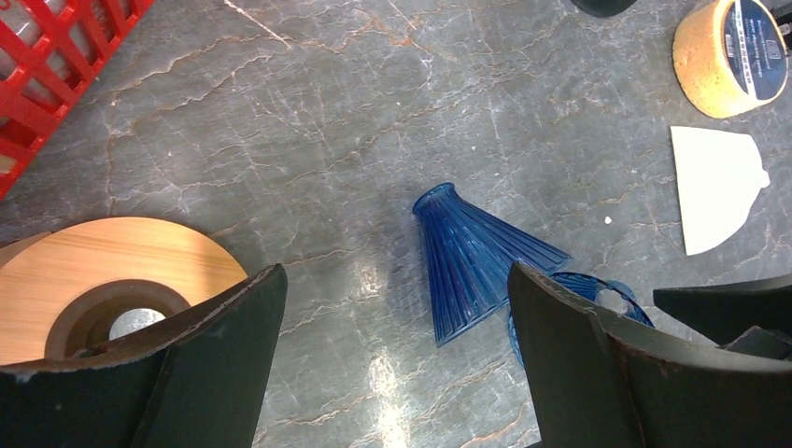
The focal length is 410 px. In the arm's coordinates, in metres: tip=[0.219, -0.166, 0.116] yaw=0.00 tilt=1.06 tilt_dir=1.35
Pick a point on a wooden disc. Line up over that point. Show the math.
Wooden disc: at (111, 249)
Where the gripper would land: (335, 277)
Offset right in the picture ≈ -0.111 m
Offset up in the picture ≈ 0.012 m
Picture right, in the arm's axes = (cos(yaw), sin(yaw)) = (cos(0.00), sin(0.00)) = (1.000, 0.000)
Picture up, in the arm's axes = (-sin(yaw), cos(yaw)) = (0.000, 1.000)
Move = offset right × picture right + offset up × picture up = -0.111 × (1.000, 0.000) + 0.012 × (0.000, 1.000) = (-0.111, 0.012) m
Target = tip + move = (0.219, -0.166) + (-0.111, 0.012) = (0.108, -0.154) m
Length of the move = √((-0.111)² + 0.012²) = 0.112 m
Lined up before the move (within 0.02 m)? 0.112 ≥ 0.02, so no
